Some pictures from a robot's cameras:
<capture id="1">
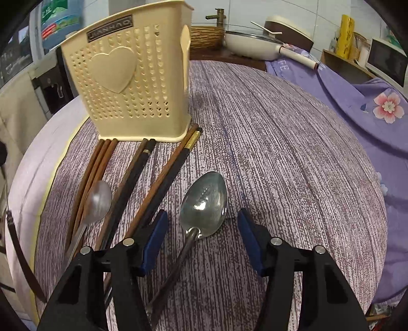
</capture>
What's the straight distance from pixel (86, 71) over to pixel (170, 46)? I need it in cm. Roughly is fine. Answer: Approximately 9 centimeters.
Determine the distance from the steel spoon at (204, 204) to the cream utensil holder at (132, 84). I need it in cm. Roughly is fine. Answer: Approximately 13 centimeters.
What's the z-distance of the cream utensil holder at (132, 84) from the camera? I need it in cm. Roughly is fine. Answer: Approximately 12 centimeters.
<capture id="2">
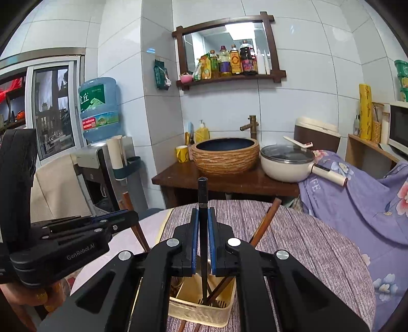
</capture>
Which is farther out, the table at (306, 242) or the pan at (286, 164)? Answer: The pan.
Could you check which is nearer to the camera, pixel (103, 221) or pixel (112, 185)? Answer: Pixel (103, 221).
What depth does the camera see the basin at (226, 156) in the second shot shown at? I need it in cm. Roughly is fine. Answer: Approximately 71 centimeters.
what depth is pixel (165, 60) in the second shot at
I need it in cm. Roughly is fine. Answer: Approximately 88 centimeters.
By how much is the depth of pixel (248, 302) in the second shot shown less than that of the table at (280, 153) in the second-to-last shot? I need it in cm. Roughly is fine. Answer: 13 centimeters.
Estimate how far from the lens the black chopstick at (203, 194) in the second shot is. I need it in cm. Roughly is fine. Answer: Approximately 12 centimeters.
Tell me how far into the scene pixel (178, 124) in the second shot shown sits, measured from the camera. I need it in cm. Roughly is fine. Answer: Approximately 112 centimeters.
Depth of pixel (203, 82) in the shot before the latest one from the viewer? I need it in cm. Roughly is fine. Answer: Approximately 30 centimeters.
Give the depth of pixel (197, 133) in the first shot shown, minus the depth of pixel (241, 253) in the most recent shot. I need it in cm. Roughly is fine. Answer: 12 centimeters.
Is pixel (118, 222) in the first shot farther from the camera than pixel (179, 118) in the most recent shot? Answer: Nope.
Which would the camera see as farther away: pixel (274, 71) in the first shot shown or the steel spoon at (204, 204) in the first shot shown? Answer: Pixel (274, 71) in the first shot shown.
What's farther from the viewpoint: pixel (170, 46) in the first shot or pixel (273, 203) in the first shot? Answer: Pixel (273, 203) in the first shot.
